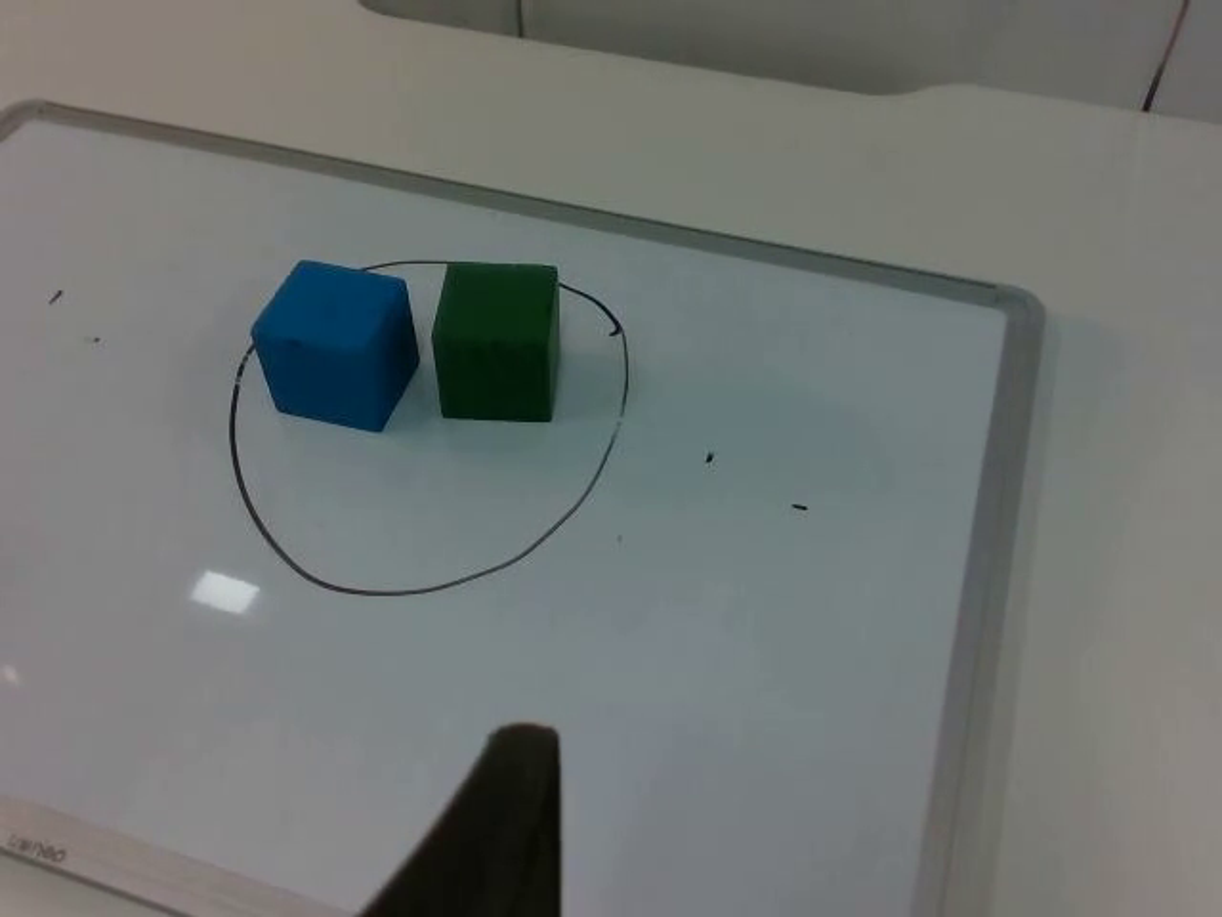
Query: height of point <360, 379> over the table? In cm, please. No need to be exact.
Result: It's 3 cm up.
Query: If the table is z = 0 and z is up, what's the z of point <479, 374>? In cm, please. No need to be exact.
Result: It's 3 cm up.
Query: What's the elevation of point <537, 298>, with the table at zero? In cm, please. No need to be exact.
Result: It's 6 cm up.
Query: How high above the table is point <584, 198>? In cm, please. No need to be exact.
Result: Its height is 0 cm.
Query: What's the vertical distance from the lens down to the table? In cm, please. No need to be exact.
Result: The camera is at 37 cm.
